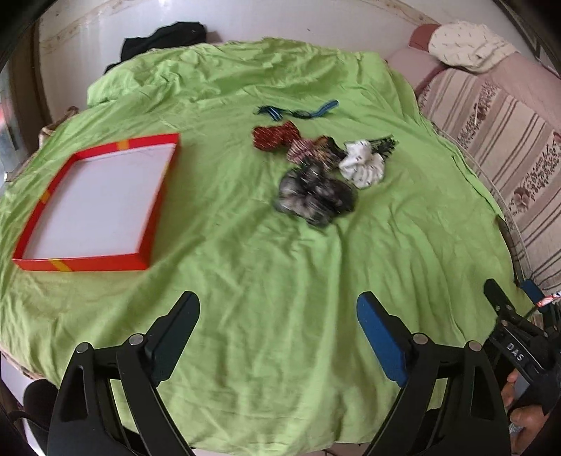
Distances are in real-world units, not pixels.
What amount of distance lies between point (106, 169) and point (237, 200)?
0.263m

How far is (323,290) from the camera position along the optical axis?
194 mm

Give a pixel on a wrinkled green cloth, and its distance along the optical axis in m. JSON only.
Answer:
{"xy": [281, 253], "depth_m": 0.219}

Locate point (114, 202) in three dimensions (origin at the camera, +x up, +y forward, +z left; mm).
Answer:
(45, 231, 225)

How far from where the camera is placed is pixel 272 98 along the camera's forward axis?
19.47 inches

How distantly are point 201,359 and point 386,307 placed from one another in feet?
0.578

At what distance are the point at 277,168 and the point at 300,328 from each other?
9.16 inches

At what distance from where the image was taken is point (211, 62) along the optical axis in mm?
450

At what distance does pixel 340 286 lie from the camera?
0.196 meters

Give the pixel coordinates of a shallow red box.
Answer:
(88, 196)

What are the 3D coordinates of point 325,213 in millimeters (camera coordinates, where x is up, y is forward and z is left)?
(24, 232, -51)

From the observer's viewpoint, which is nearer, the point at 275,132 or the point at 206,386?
the point at 206,386

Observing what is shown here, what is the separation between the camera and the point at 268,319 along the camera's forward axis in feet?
0.571

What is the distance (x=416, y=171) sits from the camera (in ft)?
1.184

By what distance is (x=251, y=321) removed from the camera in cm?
17.2

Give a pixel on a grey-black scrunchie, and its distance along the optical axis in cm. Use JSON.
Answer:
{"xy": [314, 195], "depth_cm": 23.4}

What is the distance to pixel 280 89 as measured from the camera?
0.495m

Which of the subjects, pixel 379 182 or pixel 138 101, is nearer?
pixel 379 182

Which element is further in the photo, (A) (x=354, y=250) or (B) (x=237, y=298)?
(A) (x=354, y=250)

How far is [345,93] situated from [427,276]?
1.814 ft

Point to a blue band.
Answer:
(325, 109)

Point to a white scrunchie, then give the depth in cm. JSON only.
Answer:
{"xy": [363, 163], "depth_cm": 29.7}
